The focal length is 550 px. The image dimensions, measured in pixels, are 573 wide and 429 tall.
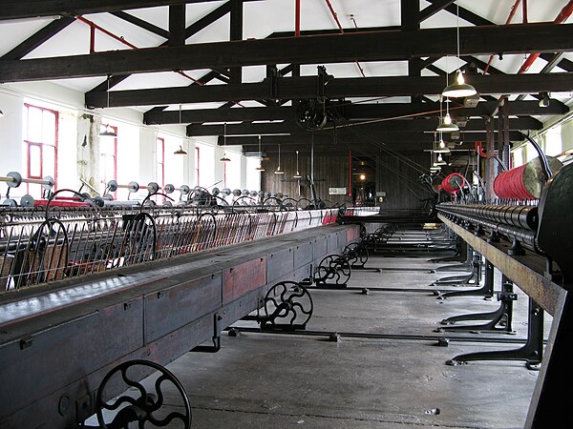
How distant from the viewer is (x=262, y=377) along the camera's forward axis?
3.71 m

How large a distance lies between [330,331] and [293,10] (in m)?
8.55

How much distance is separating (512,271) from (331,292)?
188 inches

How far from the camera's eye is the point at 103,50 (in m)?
10.9

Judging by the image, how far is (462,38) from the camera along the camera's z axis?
7742mm

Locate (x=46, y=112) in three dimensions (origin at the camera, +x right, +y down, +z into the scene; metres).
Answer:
(-5.45, -2.31, 12.47)

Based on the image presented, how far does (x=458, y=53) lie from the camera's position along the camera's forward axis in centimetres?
762

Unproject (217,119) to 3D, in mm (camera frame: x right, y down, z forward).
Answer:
(-1858, -2550, 14758)

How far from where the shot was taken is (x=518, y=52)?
7703 millimetres

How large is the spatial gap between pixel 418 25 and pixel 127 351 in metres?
7.25

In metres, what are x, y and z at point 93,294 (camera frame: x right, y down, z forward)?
(-0.88, 0.36, 2.49)

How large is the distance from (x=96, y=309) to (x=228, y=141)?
19.0 metres

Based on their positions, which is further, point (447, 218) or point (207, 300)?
point (447, 218)

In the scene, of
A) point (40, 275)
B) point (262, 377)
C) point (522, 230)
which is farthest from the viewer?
point (262, 377)

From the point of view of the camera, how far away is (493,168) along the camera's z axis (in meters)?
14.2

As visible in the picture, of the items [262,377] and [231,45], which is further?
[231,45]

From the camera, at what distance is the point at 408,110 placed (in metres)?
11.2

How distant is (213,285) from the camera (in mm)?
3320

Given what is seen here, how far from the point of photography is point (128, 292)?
2545 mm

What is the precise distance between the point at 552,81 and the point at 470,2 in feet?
7.60

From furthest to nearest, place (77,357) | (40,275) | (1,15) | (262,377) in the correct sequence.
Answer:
(1,15)
(262,377)
(40,275)
(77,357)

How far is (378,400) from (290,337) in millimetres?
1600

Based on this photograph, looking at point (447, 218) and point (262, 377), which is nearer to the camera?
point (262, 377)
